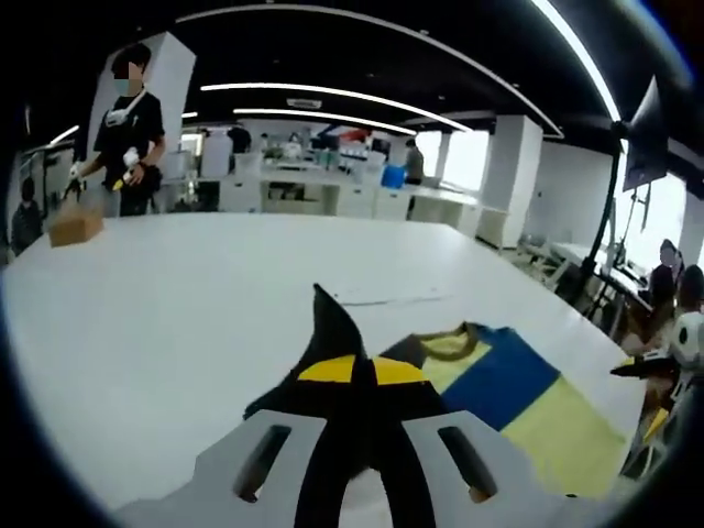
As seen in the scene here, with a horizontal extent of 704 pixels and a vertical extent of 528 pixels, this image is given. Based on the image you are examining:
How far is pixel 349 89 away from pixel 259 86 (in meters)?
1.999

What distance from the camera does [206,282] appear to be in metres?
0.395

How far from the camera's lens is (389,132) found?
5810mm

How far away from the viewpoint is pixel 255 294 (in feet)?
1.311

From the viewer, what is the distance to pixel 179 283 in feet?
1.213

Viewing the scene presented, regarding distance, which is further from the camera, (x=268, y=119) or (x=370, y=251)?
(x=268, y=119)

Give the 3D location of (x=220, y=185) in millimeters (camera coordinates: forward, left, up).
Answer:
(1789, 1297, 680)

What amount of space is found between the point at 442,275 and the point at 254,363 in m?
0.498

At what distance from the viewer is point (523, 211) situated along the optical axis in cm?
360.4

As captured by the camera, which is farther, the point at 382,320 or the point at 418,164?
the point at 418,164

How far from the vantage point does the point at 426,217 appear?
353.2 cm

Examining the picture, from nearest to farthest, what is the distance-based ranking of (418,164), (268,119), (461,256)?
(461,256)
(418,164)
(268,119)

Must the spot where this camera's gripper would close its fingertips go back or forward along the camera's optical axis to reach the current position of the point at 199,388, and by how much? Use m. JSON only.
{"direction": "forward", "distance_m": 0.072}

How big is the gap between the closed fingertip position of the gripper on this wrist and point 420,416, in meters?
0.069

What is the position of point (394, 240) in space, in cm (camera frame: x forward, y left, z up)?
(79.8, -11.1, 6.6)

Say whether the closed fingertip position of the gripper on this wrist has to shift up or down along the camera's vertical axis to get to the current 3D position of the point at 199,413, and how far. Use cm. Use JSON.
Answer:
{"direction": "down", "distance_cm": 11.9}

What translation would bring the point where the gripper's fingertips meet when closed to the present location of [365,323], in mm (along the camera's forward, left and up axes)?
(254, -9, -56)

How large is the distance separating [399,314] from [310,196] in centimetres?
454.0

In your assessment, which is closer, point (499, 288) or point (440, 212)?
point (499, 288)

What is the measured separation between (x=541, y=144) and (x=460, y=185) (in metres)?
2.308

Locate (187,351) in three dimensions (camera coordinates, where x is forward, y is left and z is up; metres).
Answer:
(0.239, 0.242, -0.128)

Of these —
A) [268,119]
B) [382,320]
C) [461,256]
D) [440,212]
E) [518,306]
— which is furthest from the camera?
[268,119]

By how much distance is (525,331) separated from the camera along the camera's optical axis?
15.52 inches

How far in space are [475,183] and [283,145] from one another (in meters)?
4.686

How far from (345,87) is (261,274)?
524.1cm

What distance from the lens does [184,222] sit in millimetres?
673

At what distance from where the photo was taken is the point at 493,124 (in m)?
4.020
